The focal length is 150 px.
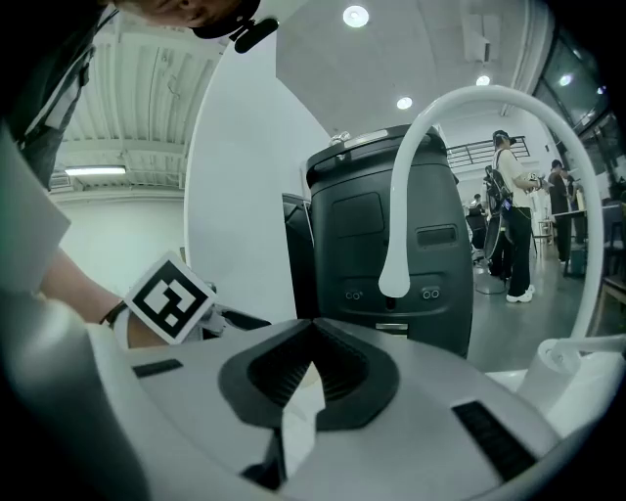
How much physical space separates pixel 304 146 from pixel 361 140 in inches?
83.09

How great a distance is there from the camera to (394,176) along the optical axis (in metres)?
0.12

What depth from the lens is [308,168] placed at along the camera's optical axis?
18.68 inches

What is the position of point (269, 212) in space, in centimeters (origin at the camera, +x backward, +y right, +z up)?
(-37.3, -11.4, 9.1)

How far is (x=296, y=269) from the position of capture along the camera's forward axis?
0.83 m

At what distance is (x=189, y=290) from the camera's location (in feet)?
0.35

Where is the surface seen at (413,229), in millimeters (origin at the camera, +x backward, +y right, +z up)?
(-363, 279, 50)

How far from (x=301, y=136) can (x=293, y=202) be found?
1.86 meters

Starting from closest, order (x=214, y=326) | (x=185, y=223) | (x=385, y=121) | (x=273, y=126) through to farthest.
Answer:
1. (x=214, y=326)
2. (x=185, y=223)
3. (x=273, y=126)
4. (x=385, y=121)

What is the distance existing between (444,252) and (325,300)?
415mm

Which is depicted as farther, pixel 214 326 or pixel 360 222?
pixel 360 222

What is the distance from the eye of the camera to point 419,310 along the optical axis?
35.5 centimetres

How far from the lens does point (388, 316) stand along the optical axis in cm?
39.6

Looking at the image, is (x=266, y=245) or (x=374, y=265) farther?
(x=374, y=265)

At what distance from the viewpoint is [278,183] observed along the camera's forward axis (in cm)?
40.2

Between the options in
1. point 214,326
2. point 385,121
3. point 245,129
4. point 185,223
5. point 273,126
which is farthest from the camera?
point 385,121

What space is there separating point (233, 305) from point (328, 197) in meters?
0.43

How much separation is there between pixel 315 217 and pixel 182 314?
19.59 inches

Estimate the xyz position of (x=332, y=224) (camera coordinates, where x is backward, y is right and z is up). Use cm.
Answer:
(-49.2, 6.5, 7.7)

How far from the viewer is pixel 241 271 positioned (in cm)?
30.3

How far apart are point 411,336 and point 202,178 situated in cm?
67.8

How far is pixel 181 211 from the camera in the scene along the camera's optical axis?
268.3 cm

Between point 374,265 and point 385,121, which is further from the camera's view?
point 385,121
